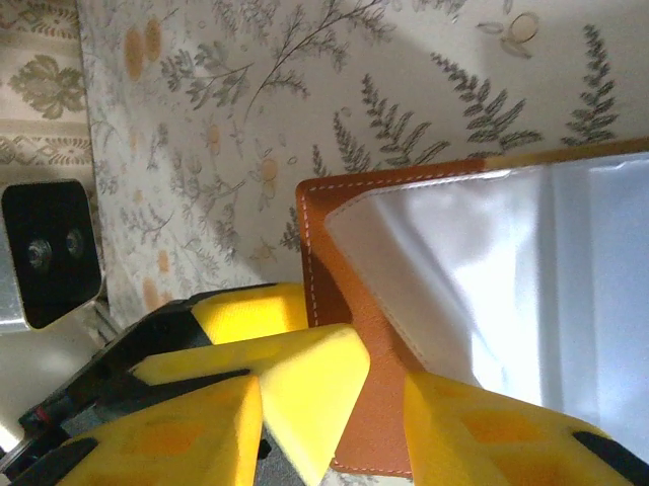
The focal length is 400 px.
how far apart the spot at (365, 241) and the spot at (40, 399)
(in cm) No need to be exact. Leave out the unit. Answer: 11
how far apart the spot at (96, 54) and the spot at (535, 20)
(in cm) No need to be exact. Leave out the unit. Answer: 40
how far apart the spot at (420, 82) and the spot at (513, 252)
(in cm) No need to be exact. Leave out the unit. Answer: 6
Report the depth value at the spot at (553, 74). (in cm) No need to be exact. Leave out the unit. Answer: 10
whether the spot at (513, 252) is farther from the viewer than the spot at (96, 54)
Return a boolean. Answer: False
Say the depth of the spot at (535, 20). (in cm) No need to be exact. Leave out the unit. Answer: 10
